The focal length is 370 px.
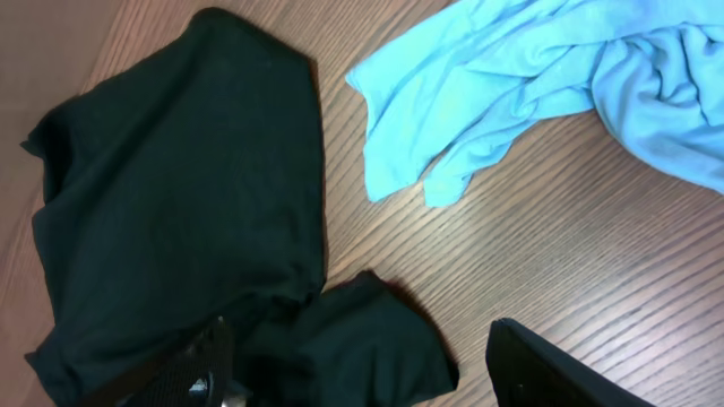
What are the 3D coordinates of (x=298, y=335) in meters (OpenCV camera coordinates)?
(-0.066, 0.146, 0.400)

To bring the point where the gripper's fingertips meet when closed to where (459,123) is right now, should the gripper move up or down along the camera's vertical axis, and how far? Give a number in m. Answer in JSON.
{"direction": "up", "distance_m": 0.094}

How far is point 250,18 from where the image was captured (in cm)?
35.7

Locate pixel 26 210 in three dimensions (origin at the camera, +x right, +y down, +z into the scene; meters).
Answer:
(-0.493, 0.013, 0.539)

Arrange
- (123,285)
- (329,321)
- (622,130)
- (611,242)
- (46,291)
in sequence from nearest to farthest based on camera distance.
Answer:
(622,130) → (611,242) → (329,321) → (123,285) → (46,291)

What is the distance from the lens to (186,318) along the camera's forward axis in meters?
0.465

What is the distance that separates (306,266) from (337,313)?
2.31 inches

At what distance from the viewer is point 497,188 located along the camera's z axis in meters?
0.309

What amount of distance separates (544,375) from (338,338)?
0.338m

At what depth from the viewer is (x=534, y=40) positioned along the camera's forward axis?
0.248m

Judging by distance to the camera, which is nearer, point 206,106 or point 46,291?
point 206,106

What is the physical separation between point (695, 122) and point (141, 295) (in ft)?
1.953

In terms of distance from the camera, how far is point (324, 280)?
38.4 cm

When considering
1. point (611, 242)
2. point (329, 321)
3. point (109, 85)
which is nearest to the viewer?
point (611, 242)

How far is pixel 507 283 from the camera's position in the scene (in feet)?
1.053

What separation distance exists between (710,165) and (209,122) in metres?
0.427

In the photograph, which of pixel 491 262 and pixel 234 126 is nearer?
pixel 491 262

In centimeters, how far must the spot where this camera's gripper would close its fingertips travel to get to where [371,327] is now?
28.8

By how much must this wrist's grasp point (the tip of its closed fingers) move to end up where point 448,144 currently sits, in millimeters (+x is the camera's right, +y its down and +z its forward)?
(70, -80, 192)

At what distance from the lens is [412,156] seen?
1.021ft

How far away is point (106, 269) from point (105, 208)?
8.9 cm

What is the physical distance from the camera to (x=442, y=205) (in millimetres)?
322

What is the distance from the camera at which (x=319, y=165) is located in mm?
359

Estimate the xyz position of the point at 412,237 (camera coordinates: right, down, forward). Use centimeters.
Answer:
(5.0, 3.4, 34.3)

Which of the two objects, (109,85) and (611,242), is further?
(109,85)

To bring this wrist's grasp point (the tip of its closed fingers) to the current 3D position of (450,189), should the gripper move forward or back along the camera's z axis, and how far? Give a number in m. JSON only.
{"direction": "forward", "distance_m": 0.215}

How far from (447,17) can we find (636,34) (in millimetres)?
125
